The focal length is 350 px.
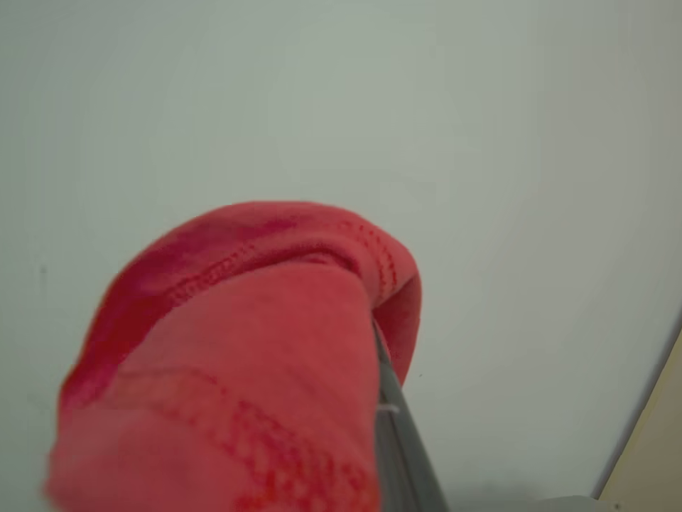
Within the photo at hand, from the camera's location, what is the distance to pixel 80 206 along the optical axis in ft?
1.22

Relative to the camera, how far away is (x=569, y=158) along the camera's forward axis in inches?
21.38

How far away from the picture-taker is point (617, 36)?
509 mm

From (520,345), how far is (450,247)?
24.1cm

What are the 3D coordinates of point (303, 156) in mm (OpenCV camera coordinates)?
(-47, -122, 440)

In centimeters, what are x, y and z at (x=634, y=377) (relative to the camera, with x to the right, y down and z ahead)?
(61.9, 25.5, 68.7)

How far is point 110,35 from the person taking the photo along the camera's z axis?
0.36 metres

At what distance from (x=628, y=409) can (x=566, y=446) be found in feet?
0.53

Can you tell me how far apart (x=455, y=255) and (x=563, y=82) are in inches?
11.66

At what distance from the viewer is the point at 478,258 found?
547 millimetres

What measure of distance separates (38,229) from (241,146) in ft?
0.76

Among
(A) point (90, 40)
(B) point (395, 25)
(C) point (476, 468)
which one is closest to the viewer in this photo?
(A) point (90, 40)

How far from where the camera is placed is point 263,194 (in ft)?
1.42

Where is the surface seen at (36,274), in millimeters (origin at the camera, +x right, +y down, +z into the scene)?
(-329, 19, 367)

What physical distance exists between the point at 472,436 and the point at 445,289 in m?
0.30

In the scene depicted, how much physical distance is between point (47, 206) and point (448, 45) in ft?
1.70

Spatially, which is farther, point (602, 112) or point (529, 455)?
point (529, 455)

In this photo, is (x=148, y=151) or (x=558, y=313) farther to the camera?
(x=558, y=313)

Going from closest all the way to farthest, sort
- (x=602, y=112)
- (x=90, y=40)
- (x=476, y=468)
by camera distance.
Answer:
(x=90, y=40) < (x=602, y=112) < (x=476, y=468)

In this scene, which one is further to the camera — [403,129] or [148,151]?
[403,129]

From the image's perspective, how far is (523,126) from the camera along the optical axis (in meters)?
0.52

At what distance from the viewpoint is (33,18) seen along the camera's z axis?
33.6cm

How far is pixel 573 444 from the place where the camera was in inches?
27.42
